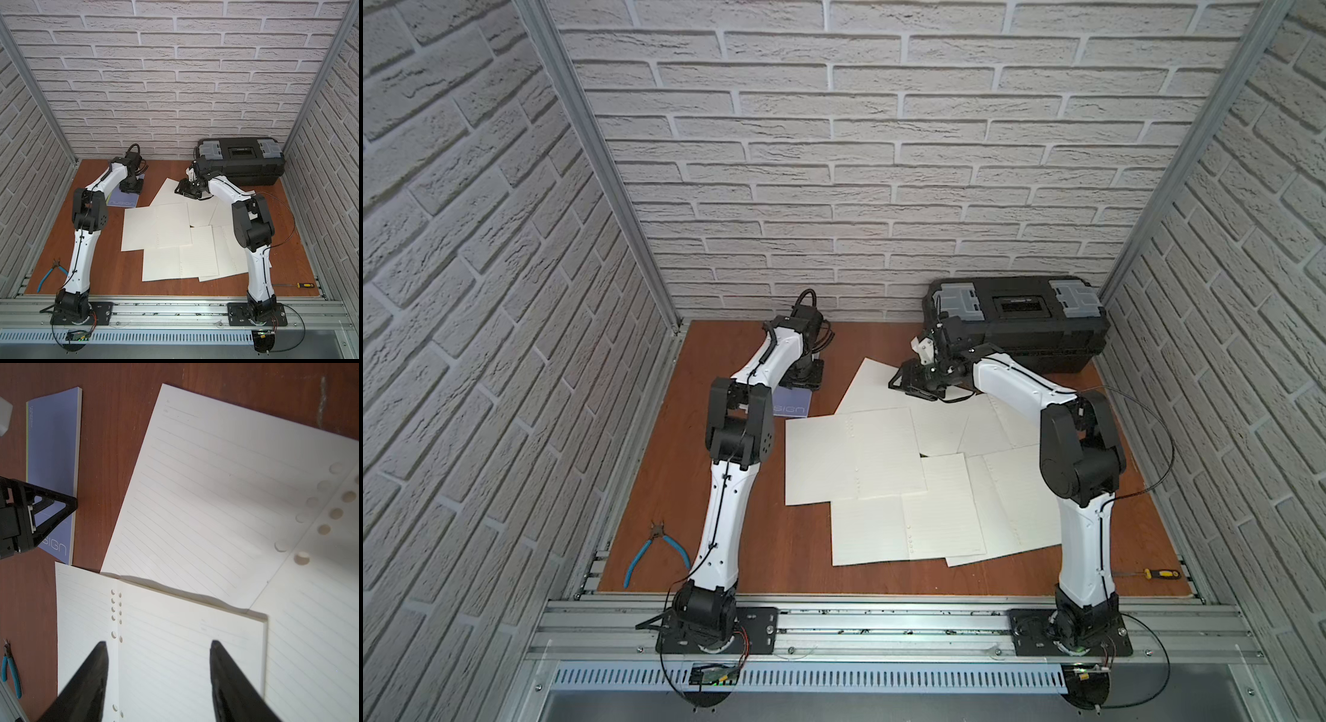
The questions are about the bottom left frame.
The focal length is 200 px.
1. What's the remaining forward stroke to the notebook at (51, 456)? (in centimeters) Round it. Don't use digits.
twenty-five centimetres
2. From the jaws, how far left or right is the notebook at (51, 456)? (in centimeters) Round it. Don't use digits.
left: sixteen centimetres
